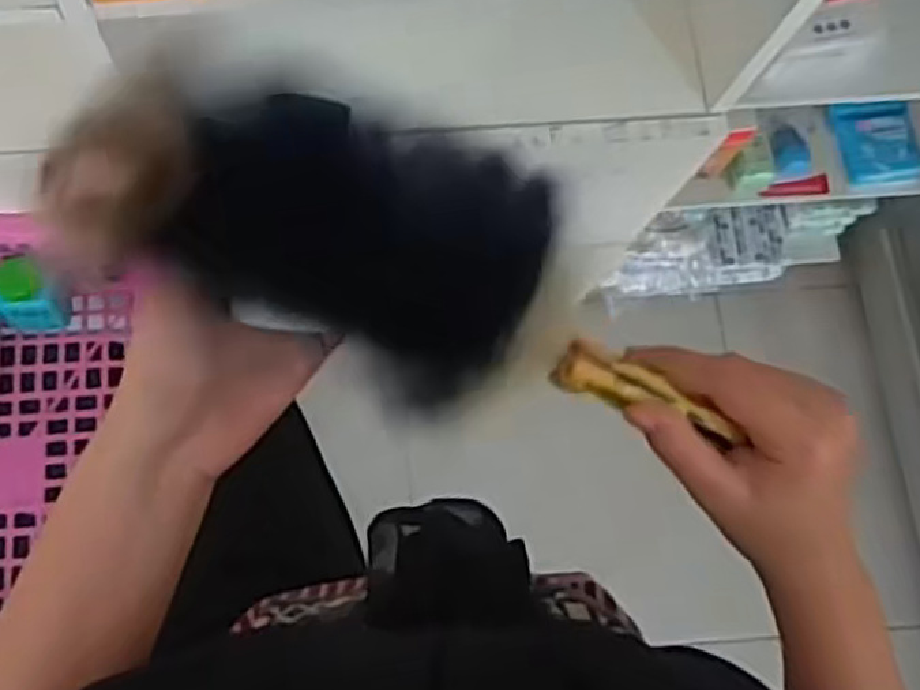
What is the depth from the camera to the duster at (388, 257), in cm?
38.0
